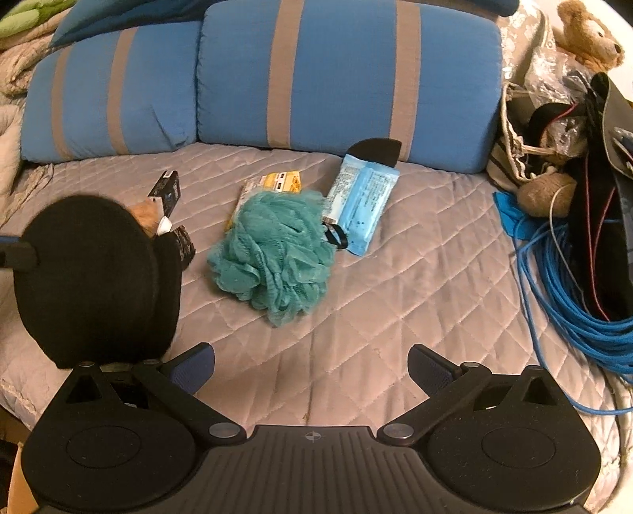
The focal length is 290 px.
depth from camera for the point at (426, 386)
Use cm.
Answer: 11.0 centimeters
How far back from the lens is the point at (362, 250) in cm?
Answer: 34.6 centimeters
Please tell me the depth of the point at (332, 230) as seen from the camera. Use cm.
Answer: 33.3 centimeters
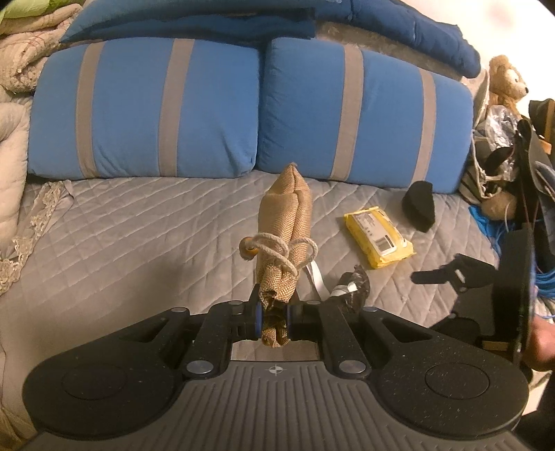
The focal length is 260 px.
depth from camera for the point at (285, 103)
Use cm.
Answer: 49.7 centimeters
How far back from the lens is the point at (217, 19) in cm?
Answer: 39.9 centimeters
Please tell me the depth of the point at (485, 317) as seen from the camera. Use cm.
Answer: 16.4 centimeters
